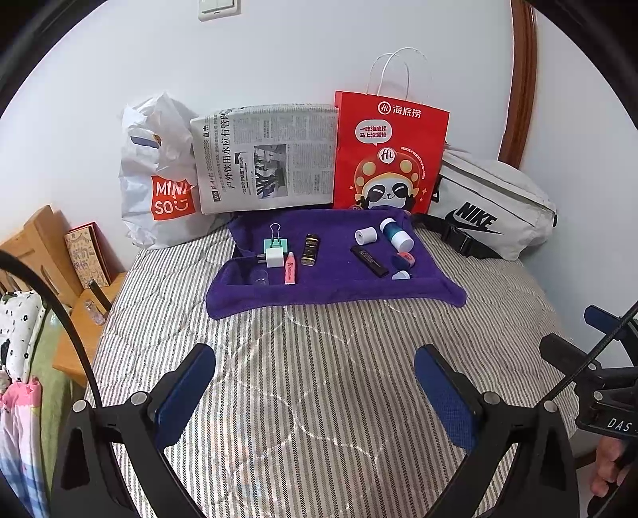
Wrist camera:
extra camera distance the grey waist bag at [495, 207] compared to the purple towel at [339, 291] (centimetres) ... 6.4
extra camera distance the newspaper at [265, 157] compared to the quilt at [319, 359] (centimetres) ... 11.7
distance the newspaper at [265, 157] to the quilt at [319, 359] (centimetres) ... 35.7
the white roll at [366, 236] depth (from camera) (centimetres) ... 44.1
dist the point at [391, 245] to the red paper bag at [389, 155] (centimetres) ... 18.0
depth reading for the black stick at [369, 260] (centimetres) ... 40.8
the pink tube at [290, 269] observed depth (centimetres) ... 38.5
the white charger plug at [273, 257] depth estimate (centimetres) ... 38.8
